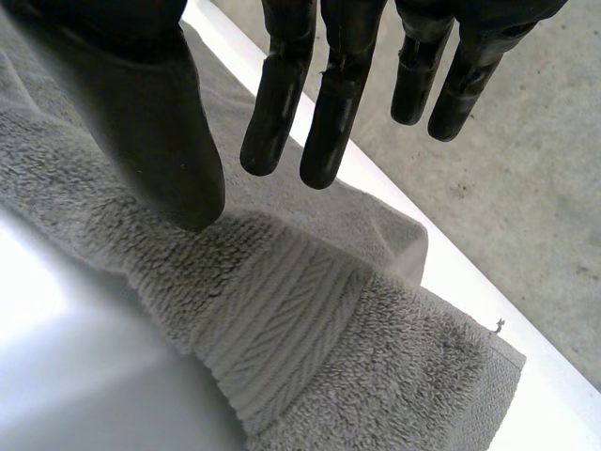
**Question:** The spot at x=510, y=252 is how far from the camera? A rough figure will do.
**Answer:** approx. 58cm

**Question:** For this image, determine the depth of the spot at x=501, y=90. A rough figure will do.
**Answer:** approx. 57cm

**Question:** Depth of the spot at x=526, y=308 from the viewer? A rough figure will do.
**Answer:** approx. 57cm

**Question:** Give the depth of the spot at x=452, y=162 relative to the camera. A rough figure will do.
**Answer:** approx. 62cm

**Question:** The spot at x=257, y=27 and the spot at x=546, y=278: which one is nearer to the camera?
**Answer:** the spot at x=546, y=278

**Question:** Can you tell how far the spot at x=575, y=369 is from the camera? A rough figure will do.
**Answer:** approx. 54cm

**Question:** Can you measure the spot at x=501, y=90 to the spot at x=546, y=278? A rough figure will do.
**Answer:** approx. 30cm

